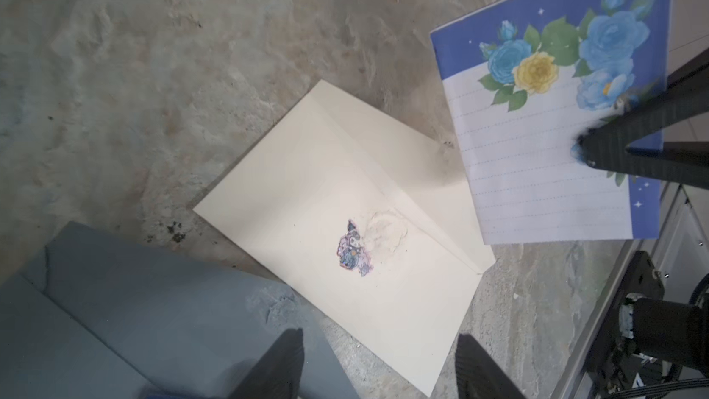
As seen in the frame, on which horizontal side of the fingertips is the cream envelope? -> left
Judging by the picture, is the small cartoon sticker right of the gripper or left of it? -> left
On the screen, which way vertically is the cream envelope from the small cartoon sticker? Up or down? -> up
